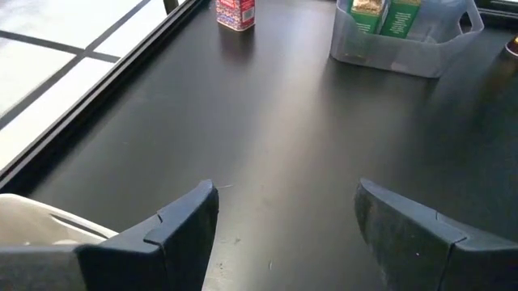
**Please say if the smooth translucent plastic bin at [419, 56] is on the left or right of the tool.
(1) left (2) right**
2

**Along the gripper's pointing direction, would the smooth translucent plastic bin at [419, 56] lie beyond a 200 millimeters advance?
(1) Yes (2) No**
1

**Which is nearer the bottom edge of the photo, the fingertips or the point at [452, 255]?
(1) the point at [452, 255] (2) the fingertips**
1

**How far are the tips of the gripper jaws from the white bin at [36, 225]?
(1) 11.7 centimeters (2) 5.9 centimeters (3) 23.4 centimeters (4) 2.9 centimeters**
3

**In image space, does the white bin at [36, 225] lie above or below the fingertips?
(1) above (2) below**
2

